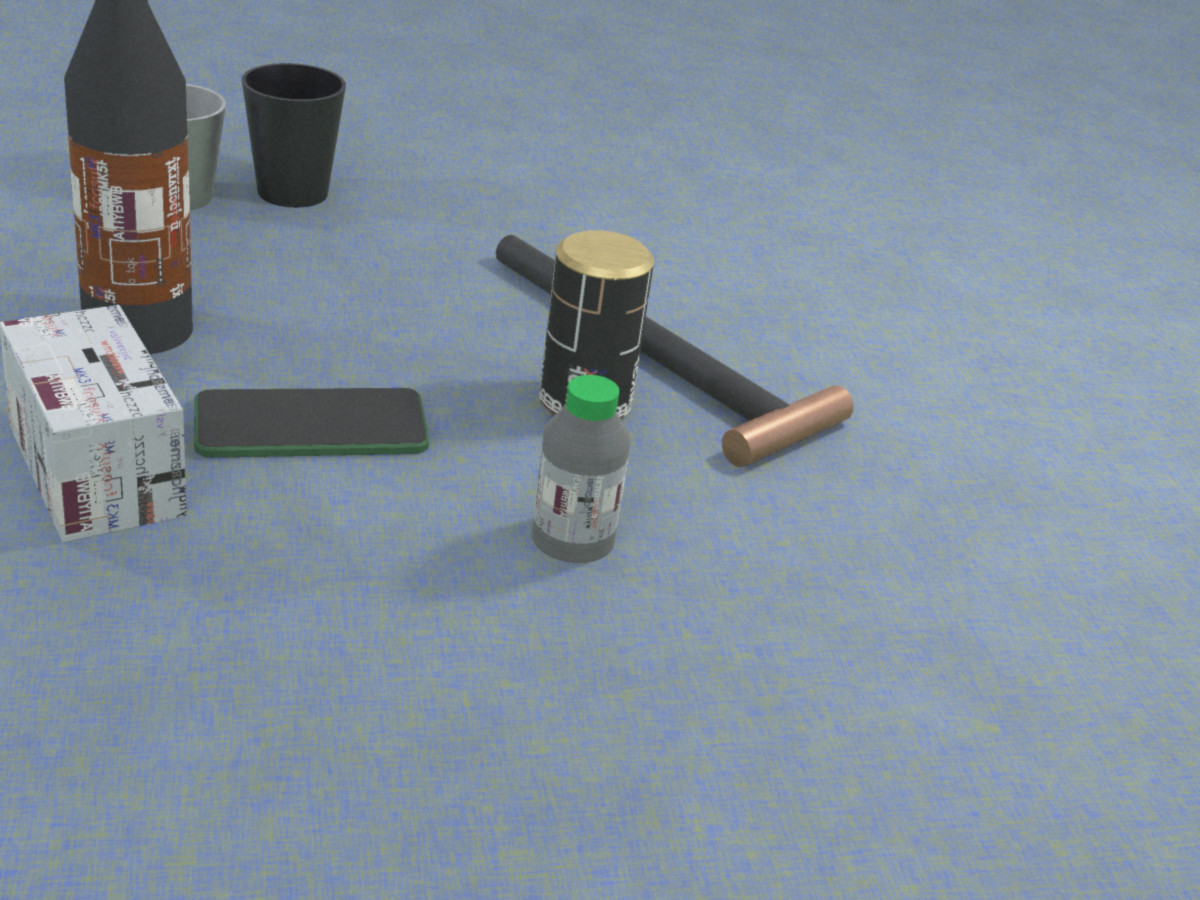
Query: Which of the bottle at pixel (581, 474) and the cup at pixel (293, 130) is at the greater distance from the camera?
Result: the cup
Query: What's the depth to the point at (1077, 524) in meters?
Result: 1.037m
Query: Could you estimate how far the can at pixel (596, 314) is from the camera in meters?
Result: 1.011m
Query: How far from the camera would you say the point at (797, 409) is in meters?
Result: 1.066m
